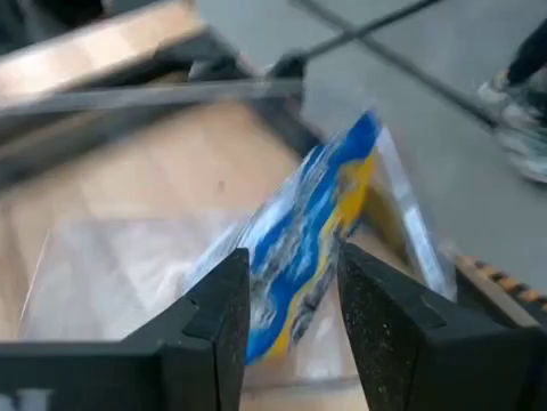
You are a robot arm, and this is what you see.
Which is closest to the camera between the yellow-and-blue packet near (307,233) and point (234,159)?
yellow-and-blue packet near (307,233)

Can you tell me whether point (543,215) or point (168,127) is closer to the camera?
point (168,127)

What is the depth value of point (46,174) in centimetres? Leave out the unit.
30.2

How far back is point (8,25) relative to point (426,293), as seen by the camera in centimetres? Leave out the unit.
148.4

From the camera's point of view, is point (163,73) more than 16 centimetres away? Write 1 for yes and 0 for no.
1

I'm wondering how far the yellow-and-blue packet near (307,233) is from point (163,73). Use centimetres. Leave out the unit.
25.9

